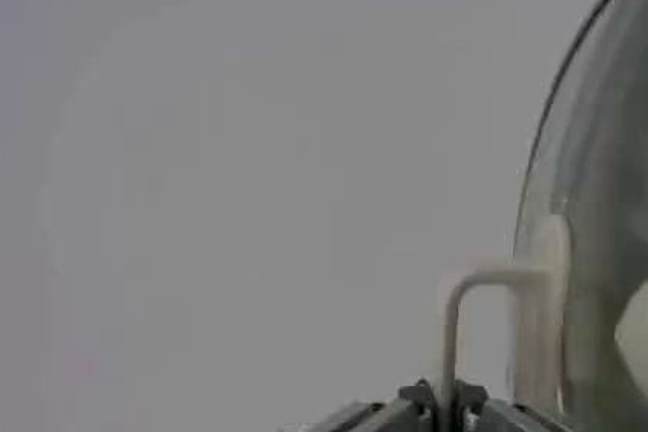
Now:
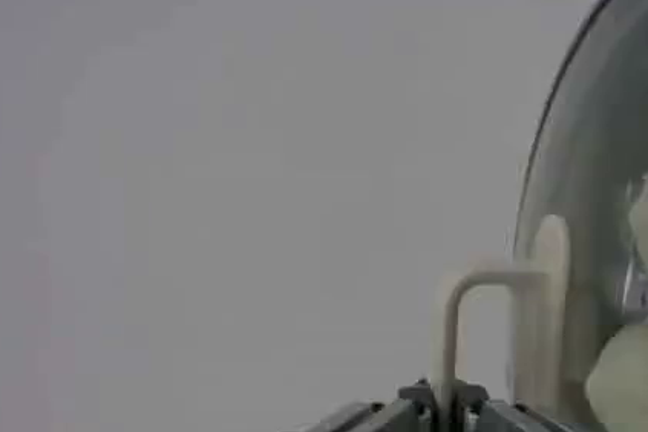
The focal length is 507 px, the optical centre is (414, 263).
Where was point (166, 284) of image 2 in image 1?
[182, 247]
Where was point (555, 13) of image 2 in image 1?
out of view
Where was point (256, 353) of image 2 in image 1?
[272, 318]
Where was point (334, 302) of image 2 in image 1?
[350, 268]
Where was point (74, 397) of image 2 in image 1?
[90, 360]
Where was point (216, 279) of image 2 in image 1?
[233, 243]
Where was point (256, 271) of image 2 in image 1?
[273, 236]
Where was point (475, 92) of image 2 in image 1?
[494, 59]
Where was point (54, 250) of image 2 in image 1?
[71, 212]
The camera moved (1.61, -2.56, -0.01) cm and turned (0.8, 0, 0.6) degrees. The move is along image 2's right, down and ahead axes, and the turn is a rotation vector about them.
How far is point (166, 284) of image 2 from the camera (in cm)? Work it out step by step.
Match in image 1: (182, 247)
Lens distortion: small
Without the rotation = (182, 247) rotated by (-0.8, 0, -0.6) degrees = (182, 257)
Disparity in y = 257 - 284 = -27 px
Pixels from centre = 257 - 263 = -6 px
Depth = (focal length * move down - pixels from centre * move ahead) / disparity = (507 * (-2.56) - (-6) * (-0.01)) / (-27) = (-1297.92 - 0.06) / (-27) = -1297.98 / (-27) = 48.1 cm
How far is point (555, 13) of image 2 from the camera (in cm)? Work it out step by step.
Match in image 1: out of view, so can't triangulate
Depth by eye: about 49.3 cm
